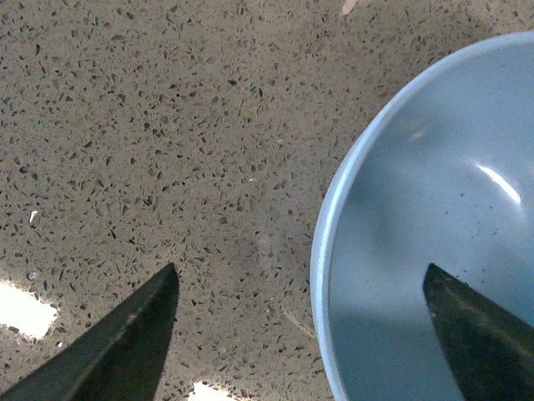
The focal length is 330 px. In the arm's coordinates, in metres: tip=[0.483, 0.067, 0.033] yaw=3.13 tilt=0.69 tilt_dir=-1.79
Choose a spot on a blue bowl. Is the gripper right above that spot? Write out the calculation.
Blue bowl: pixel (432, 187)
Spot straight below the gripper: (296, 275)
Offset right in the image ~ 0.063 m
Offset up in the image ~ 0.035 m
Image right, in the arm's axes = (cos(yaw), sin(yaw)) = (cos(3.13), sin(3.13)) = (-1.000, 0.012)
Image up, in the arm's axes = (-sin(yaw), cos(yaw)) = (-0.012, -1.000)
Move = offset right * image right + offset up * image up = 0.063 * (-1.000, 0.012) + 0.035 * (-0.012, -1.000) = (-0.063, -0.034) m
New position = tip + move = (0.483, 0.067) + (-0.063, -0.034) = (0.420, 0.033) m
Distance to move = sqrt((-0.063)**2 + (-0.034)**2) = 0.072 m
Lined up (within 0.02 m)? 0.072 >= 0.02, so no
